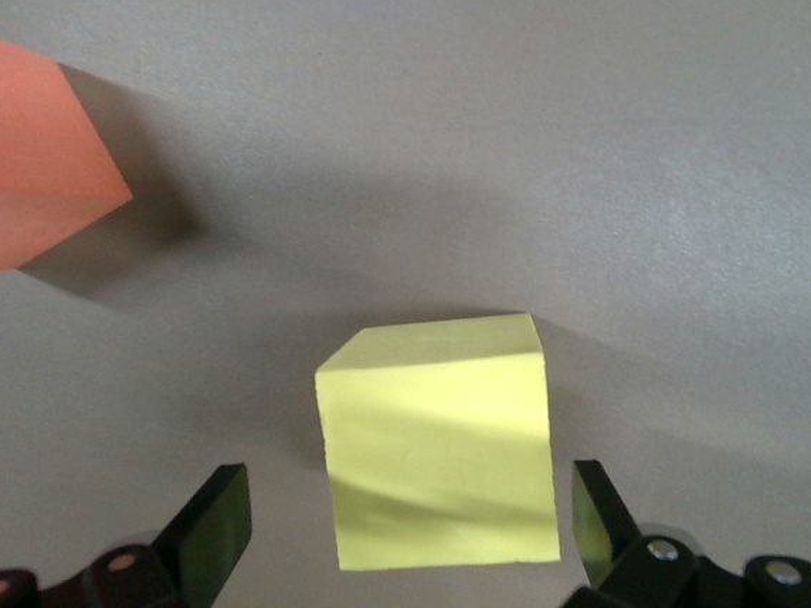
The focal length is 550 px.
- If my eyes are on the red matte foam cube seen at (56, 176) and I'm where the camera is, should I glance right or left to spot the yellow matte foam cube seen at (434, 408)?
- right
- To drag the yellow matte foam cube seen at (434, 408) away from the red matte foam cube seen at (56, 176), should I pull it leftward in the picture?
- no
